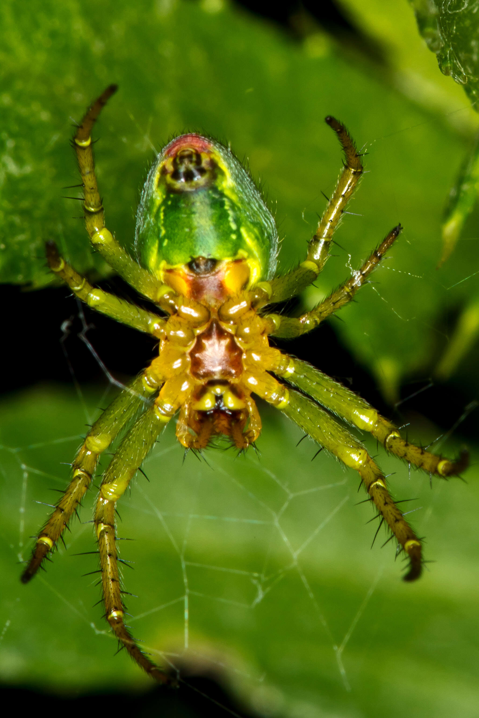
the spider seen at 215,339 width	8 millimeters
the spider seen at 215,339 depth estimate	20 millimeters
